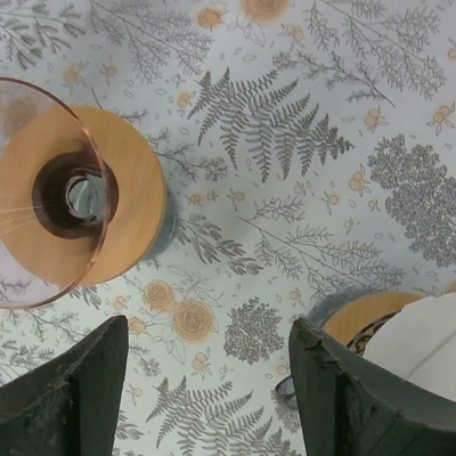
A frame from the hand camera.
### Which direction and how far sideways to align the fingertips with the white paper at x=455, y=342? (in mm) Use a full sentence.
The lateral move that lines the hand up with the white paper is 139 mm right.

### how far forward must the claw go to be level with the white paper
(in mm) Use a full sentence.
Moving straight along its axis, the tool tip reaches the level of the white paper after 46 mm.

